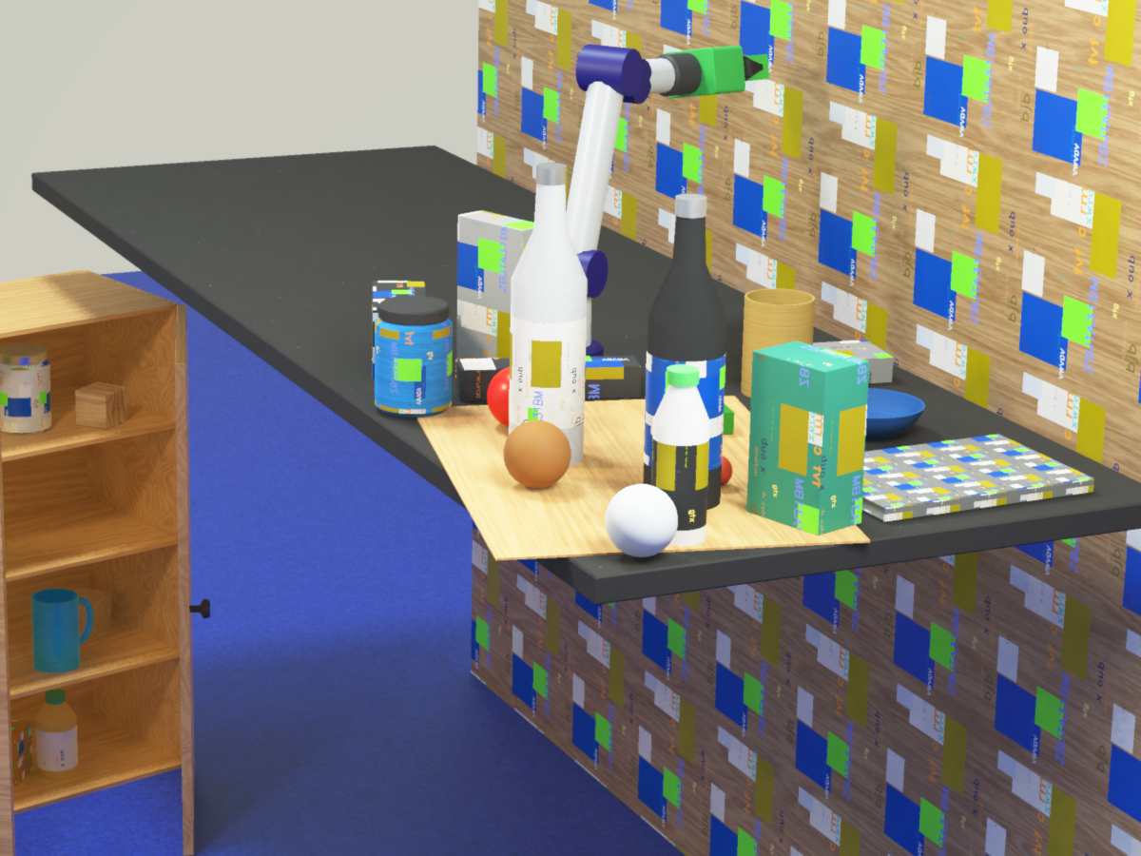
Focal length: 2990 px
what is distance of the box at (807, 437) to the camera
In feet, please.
9.2 feet
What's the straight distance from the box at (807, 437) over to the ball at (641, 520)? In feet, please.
0.7 feet
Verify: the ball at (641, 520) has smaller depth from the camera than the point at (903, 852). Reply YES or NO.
YES
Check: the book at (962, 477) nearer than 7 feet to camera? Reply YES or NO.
NO
